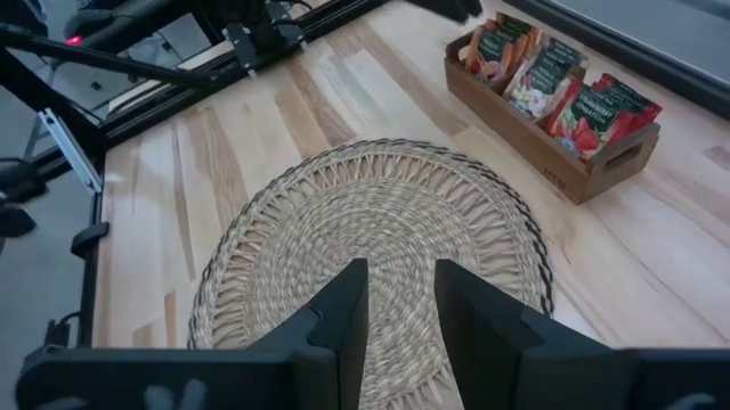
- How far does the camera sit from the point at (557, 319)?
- 31.2 centimeters
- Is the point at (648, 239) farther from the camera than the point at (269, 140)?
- no
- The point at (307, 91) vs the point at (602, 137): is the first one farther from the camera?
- yes
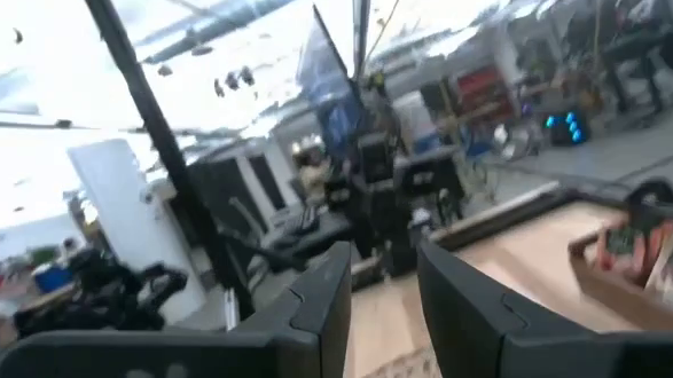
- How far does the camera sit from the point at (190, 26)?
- 381.5 centimeters
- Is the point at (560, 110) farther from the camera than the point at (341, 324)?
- yes
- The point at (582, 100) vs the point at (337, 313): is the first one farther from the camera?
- yes
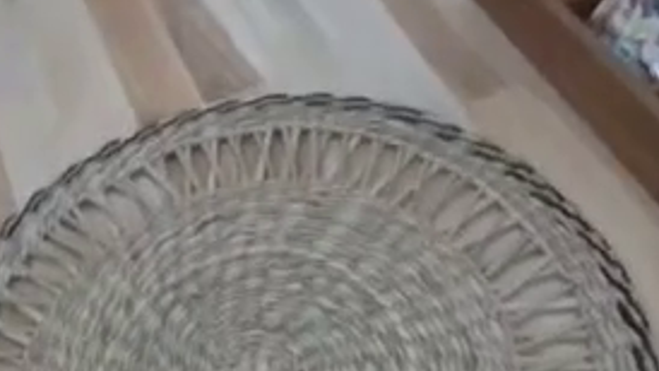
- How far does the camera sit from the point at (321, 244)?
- 42.0 centimeters
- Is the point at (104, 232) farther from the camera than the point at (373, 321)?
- yes
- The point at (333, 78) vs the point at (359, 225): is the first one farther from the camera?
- yes
